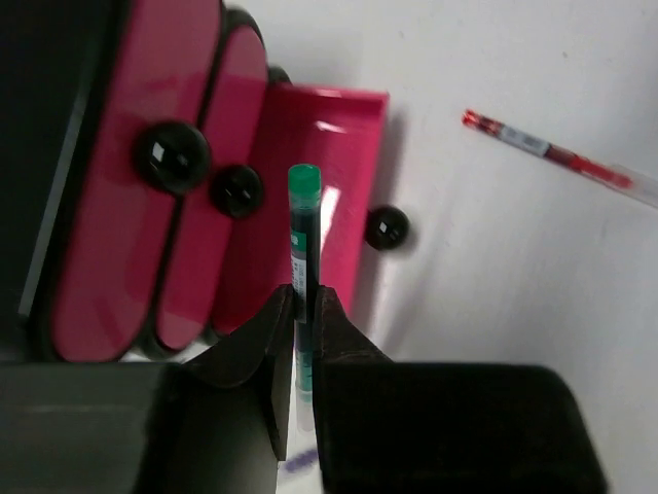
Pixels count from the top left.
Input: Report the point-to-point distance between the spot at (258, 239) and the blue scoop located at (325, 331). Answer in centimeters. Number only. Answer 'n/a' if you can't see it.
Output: n/a
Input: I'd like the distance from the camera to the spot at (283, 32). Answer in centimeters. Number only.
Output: 32.7
